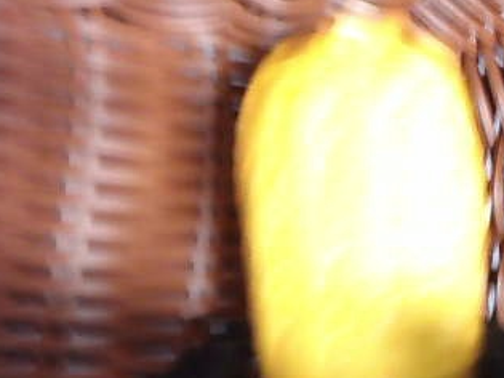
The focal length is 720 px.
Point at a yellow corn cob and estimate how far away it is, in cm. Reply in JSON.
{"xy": [365, 276], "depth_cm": 11.2}
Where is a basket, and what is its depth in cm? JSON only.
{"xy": [32, 132], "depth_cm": 13.8}
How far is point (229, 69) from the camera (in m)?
0.149
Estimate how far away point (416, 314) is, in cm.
11.3
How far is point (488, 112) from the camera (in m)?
0.161
